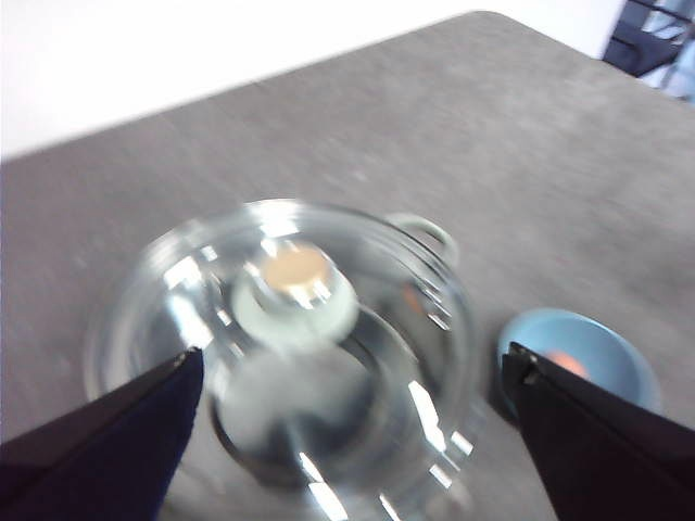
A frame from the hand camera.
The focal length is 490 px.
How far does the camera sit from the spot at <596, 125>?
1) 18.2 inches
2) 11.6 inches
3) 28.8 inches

3

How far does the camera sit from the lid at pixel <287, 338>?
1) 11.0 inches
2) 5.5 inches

1

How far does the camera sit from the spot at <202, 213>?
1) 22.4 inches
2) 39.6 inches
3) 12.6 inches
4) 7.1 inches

1

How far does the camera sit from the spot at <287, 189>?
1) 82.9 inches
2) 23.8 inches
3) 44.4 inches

2

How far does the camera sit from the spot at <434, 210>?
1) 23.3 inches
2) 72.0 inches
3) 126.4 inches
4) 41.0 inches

1

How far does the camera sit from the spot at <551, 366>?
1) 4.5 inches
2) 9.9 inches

1

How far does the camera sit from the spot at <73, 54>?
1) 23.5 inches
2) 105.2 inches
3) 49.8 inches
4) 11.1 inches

1

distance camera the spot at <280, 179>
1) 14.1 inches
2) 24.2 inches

2

